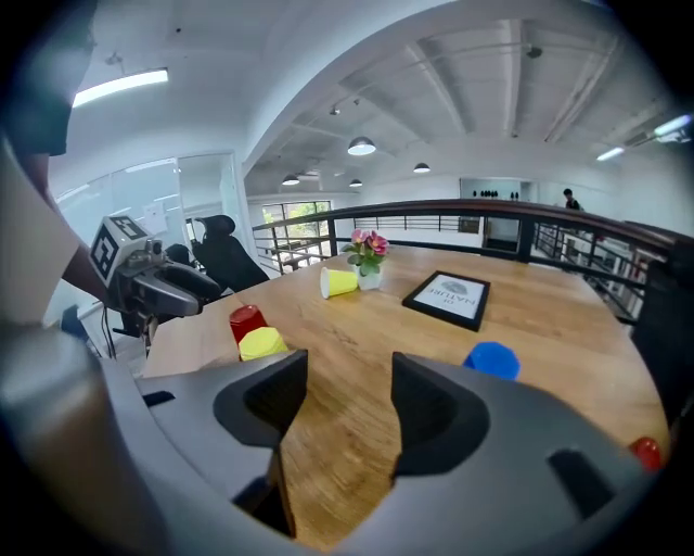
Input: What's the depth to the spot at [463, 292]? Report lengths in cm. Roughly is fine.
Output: 33 cm
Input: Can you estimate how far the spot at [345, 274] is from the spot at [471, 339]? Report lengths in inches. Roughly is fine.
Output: 11 in
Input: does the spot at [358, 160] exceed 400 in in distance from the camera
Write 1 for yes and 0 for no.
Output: 0
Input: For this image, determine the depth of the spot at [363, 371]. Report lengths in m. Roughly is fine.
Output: 0.20 m
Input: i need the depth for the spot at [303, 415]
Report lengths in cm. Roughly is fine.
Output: 14 cm
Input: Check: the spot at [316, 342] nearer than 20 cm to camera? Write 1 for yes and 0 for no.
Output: 0
